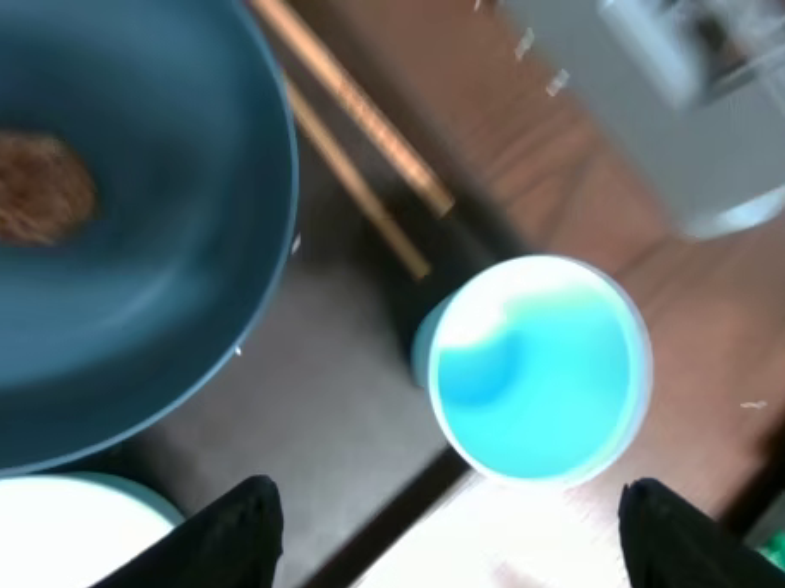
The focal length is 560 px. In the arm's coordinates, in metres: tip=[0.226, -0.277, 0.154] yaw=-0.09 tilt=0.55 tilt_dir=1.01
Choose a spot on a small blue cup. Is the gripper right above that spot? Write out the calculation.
Small blue cup: at (538, 365)
Going straight down, the gripper lands at: (354, 394)
Gap right in the picture ≈ 0.080 m
Gap up in the picture ≈ 0.014 m
Picture right, in the arm's axes = (cos(yaw), sin(yaw)) = (cos(-0.09), sin(-0.09)) = (0.996, -0.090)
Picture up, in the arm's axes = (-sin(yaw), cos(yaw)) = (0.090, 0.996)
Move = gap right * picture right + gap up * picture up = 0.080 * (0.996, -0.090) + 0.014 * (0.090, 0.996) = (0.081, 0.007) m
New position = tip + move = (0.226, -0.277) + (0.081, 0.007) = (0.307, -0.270) m
Length of the move = sqrt(0.081^2 + 0.007^2) = 0.081 m
Lined up (within 0.02 m)? 0.081 >= 0.02, so no
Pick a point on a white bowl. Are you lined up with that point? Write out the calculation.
White bowl: at (21, 551)
Going straight down, the gripper lands at: (354, 394)
Gap right in the picture ≈ -0.121 m
Gap up in the picture ≈ -0.052 m
Picture right, in the arm's axes = (cos(yaw), sin(yaw)) = (cos(-0.09), sin(-0.09)) = (0.996, -0.090)
Picture up, in the arm's axes = (-sin(yaw), cos(yaw)) = (0.090, 0.996)
Move = gap right * picture right + gap up * picture up = -0.121 * (0.996, -0.090) + (-0.052) * (0.090, 0.996) = (-0.125, -0.041) m
New position = tip + move = (0.226, -0.277) + (-0.125, -0.041) = (0.101, -0.318) m
Length of the move = sqrt((-0.125)^2 + (-0.041)^2) = 0.132 m
Lined up (within 0.02 m)? 0.132 >= 0.02, so no
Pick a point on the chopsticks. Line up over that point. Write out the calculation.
Chopsticks: at (371, 122)
Going straight down, the gripper lands at: (354, 394)
Gap right in the picture ≈ 0.005 m
Gap up in the picture ≈ 0.124 m
Picture right, in the arm's axes = (cos(yaw), sin(yaw)) = (cos(-0.09), sin(-0.09)) = (0.996, -0.090)
Picture up, in the arm's axes = (-sin(yaw), cos(yaw)) = (0.090, 0.996)
Move = gap right * picture right + gap up * picture up = 0.005 * (0.996, -0.090) + 0.124 * (0.090, 0.996) = (0.016, 0.123) m
New position = tip + move = (0.226, -0.277) + (0.016, 0.123) = (0.242, -0.154) m
Length of the move = sqrt(0.016^2 + 0.123^2) = 0.124 m
Lined up before the move (within 0.02 m)? 0.124 >= 0.02, so no
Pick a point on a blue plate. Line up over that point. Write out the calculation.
Blue plate: at (74, 294)
Going straight down, the gripper lands at: (354, 394)
Gap right in the picture ≈ -0.112 m
Gap up in the picture ≈ 0.042 m
Picture right, in the arm's axes = (cos(yaw), sin(yaw)) = (cos(-0.09), sin(-0.09)) = (0.996, -0.090)
Picture up, in the arm's axes = (-sin(yaw), cos(yaw)) = (0.090, 0.996)
Move = gap right * picture right + gap up * picture up = -0.112 * (0.996, -0.090) + 0.042 * (0.090, 0.996) = (-0.108, 0.052) m
New position = tip + move = (0.226, -0.277) + (-0.108, 0.052) = (0.118, -0.225) m
Length of the move = sqrt((-0.108)^2 + 0.052^2) = 0.120 m
Lined up before the move (within 0.02 m)? 0.120 >= 0.02, so no
